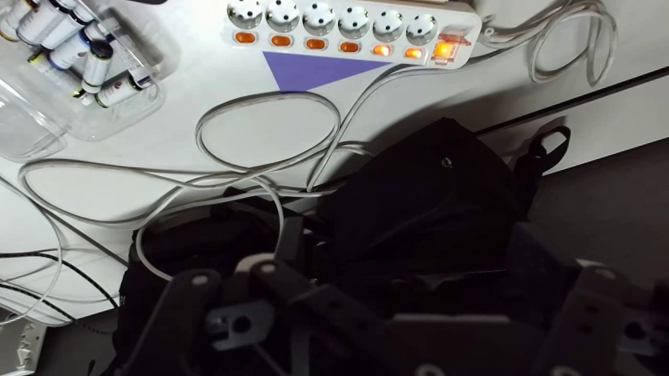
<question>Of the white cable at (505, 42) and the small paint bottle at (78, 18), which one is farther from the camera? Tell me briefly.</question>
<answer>The white cable is farther.</answer>
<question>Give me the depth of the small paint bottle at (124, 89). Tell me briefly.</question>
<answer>About 49.9 centimetres from the camera.</answer>
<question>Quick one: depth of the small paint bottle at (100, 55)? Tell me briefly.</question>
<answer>I'd estimate 44.8 centimetres.</answer>
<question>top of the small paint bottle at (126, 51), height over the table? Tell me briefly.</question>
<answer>Its top is 3.7 centimetres up.</answer>
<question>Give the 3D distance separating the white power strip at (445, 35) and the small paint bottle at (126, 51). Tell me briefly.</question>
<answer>Just about 38.7 centimetres.</answer>
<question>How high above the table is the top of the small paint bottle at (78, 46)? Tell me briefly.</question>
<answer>Its top is 2.4 centimetres up.</answer>
